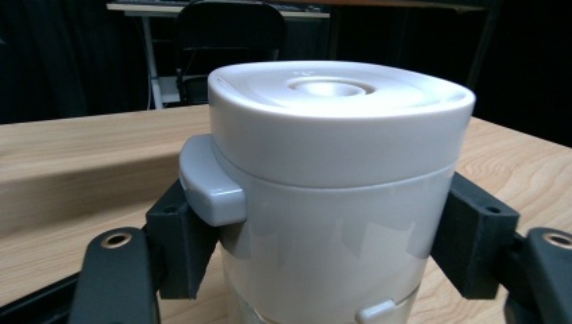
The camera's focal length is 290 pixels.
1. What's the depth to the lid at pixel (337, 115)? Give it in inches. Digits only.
2.1
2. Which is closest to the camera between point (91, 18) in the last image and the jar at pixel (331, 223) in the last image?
jar at pixel (331, 223) in the last image
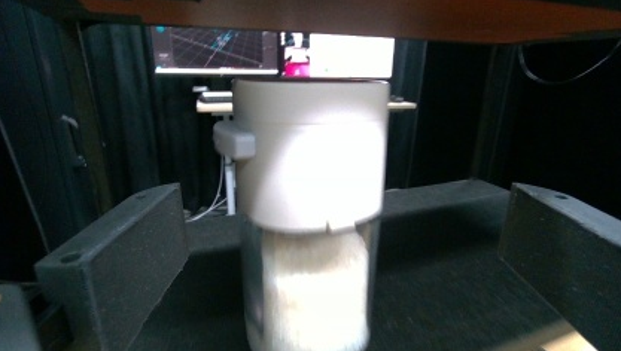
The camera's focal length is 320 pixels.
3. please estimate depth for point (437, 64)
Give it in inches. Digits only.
46.2
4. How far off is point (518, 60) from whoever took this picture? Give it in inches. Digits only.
45.9
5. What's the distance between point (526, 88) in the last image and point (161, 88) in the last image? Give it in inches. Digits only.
64.7
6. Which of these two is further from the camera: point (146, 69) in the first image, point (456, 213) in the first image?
point (146, 69) in the first image
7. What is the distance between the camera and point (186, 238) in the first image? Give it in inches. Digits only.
2.7
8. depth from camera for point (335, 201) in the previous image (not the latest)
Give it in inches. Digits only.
2.3
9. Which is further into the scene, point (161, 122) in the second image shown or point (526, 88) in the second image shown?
point (161, 122) in the second image shown
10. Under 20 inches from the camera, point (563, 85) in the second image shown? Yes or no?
no
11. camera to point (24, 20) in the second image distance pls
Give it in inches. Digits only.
39.0
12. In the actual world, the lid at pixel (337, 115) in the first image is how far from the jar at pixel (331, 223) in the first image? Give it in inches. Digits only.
0.9
